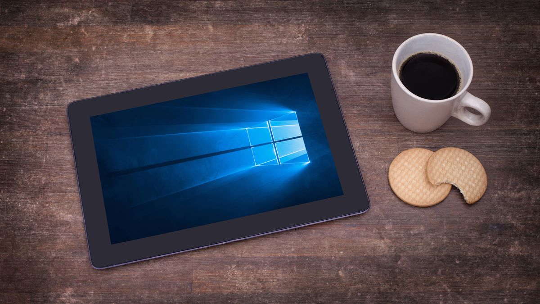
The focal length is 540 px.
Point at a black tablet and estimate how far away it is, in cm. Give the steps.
Location: (212, 159)
Opposite edges: (80, 185), (348, 136)
Apparent span = √((348 − 80)² + (185 − 136)²) = 272 px
True span ≈ 27.1 cm
Depth = focal length × true span / apparent span = 540 × 27.1 / 272 = 53.8 cm
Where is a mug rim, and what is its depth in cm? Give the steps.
Location: (418, 97)
Opposite edges: (392, 62), (472, 77)
Apparent span = √((472 − 392)² + (77 − 62)²) = 81 px
True span ≈ 7.3 cm
Depth = focal length × true span / apparent span = 540 × 7.3 / 81 = 48.7 cm
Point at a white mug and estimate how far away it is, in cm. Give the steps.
Location: (435, 109)
Opposite edges: (413, 36), (447, 120)
Apparent span = √((447 − 413)² + (120 − 36)²) = 91 px
True span ≈ 8.3 cm
Depth = focal length × true span / apparent span = 540 × 8.3 / 91 = 49.3 cm
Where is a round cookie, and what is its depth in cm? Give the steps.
Location: (415, 179)
Opposite edges: (397, 155), (433, 204)
Apparent span = √((433 − 397)² + (204 − 155)²) = 61 px
True span ≈ 5.9 cm
Depth = focal length × true span / apparent span = 540 × 5.9 / 61 = 52.2 cm
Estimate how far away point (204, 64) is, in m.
0.572
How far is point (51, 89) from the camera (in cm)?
57.6
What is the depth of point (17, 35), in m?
0.593
